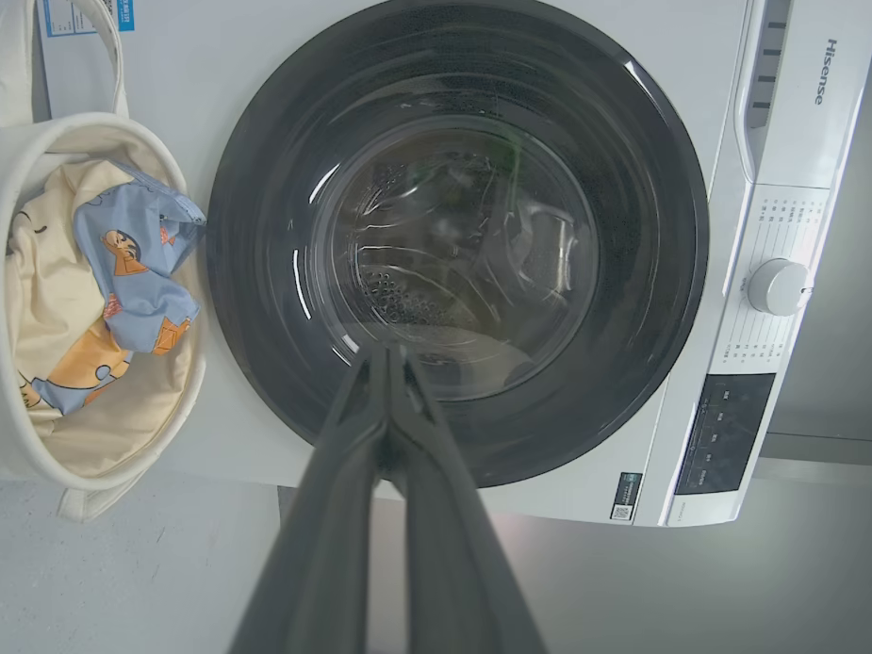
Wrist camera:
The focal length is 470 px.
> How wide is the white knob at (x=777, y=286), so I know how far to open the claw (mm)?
53 millimetres.
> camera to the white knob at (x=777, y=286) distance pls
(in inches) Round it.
18 inches.
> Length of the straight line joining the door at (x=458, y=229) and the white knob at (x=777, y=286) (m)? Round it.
0.32 metres.
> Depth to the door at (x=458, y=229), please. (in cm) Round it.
51 centimetres.
